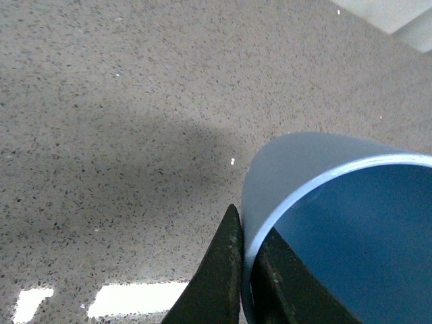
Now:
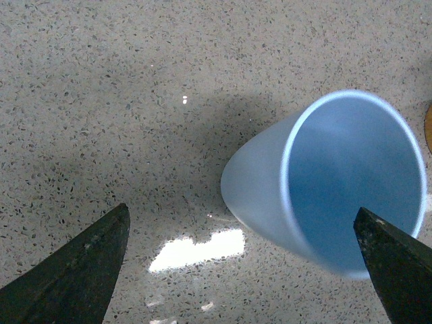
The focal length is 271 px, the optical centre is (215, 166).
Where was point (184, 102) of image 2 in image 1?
[232, 164]
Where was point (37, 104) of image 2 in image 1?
[134, 145]
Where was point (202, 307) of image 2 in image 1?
out of view
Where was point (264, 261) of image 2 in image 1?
hidden
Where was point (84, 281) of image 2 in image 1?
on the gripper
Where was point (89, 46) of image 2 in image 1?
[176, 111]
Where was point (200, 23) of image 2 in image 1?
[250, 110]
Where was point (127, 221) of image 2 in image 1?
on the gripper
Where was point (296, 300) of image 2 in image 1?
out of view
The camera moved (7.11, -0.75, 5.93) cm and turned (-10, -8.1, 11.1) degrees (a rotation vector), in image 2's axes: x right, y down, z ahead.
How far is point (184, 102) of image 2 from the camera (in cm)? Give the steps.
Same point in image 1: (232, 164)
Lens distortion: small
Corrected for the turn = (232, 164) rotated by (10, 8.1, -11.1) degrees = (266, 109)
Shift in x = 266 - 184 = 82 px
Pixels from centre = 266 - 215 = 51 px
Depth = (focal length * move right - pixels from centre * move ahead) / shift = (271 * 7.11 - 51 * 5.93) / 82 = (1926.81 - 302.43) / 82 = 1624.38 / 82 = 19.8 cm
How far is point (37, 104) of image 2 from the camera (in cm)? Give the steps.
Same point in image 1: (134, 145)
Lens distortion: small
Corrected for the turn = (134, 145) rotated by (10, 8.1, -11.1) degrees = (166, 110)
Shift in x = 166 - 37 = 129 px
Pixels from centre = 166 - 215 = -49 px
Depth = (focal length * move right - pixels from centre * move ahead) / shift = (271 * 7.11 - (-49) * 5.93) / 129 = (1926.81 - (-290.57)) / 129 = 2217.38 / 129 = 17.2 cm
